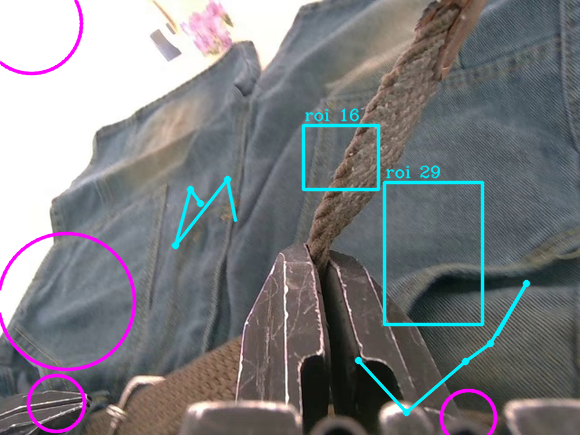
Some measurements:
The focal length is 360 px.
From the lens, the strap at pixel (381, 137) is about 3 inches away.
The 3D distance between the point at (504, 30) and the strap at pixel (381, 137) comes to 7 inches.
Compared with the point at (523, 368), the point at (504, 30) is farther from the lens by 4 inches.
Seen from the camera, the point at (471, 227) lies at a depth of 7 inches.
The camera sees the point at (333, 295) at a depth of 3 inches.
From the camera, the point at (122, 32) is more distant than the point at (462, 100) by 19 inches.
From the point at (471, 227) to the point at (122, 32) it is 31 inches.
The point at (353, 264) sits 3 inches from the camera.
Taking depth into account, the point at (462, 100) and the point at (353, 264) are 7 inches apart.
